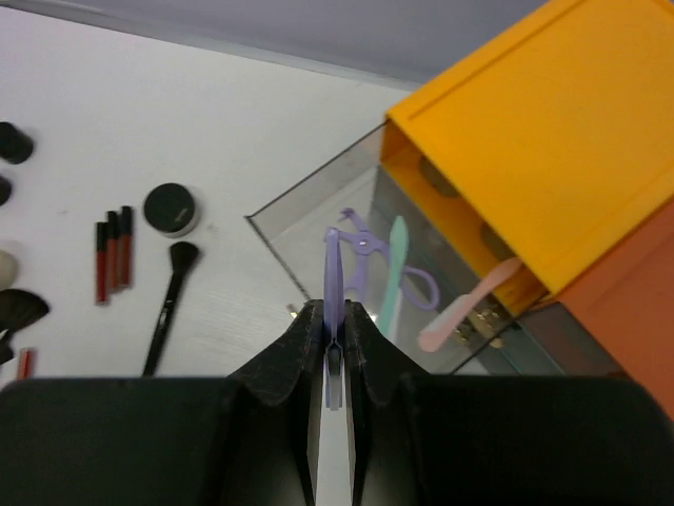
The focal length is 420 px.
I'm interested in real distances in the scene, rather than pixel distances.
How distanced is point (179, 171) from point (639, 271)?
0.493 metres

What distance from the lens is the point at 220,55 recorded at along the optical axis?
589 mm

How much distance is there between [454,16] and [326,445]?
50.1 cm

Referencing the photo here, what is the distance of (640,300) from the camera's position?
245 mm

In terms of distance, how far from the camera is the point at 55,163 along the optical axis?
54.0 centimetres

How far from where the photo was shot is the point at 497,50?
297 millimetres

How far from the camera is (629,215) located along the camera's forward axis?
0.258 m

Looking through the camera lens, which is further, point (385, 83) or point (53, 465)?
point (385, 83)

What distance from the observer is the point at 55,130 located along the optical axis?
1.824 ft

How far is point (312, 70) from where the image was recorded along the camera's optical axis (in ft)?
1.903

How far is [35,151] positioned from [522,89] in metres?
0.590

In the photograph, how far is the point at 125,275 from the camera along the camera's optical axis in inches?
19.13

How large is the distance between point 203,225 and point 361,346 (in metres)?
0.450

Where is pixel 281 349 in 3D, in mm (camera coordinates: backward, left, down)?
(-96, 12, 23)

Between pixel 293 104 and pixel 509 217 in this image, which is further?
pixel 293 104

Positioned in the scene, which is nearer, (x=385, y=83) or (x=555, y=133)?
(x=555, y=133)

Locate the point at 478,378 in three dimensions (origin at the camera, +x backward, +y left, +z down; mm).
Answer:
(-34, -12, 10)

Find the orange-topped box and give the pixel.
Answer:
(527, 138)
